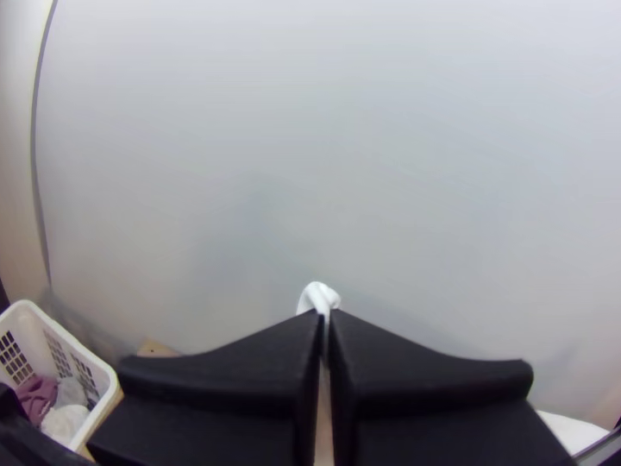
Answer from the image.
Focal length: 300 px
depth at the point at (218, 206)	422 millimeters
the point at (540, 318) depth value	430 millimeters
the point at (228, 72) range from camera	343 millimeters
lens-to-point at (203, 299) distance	496 millimeters
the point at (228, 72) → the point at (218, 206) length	193 millimeters
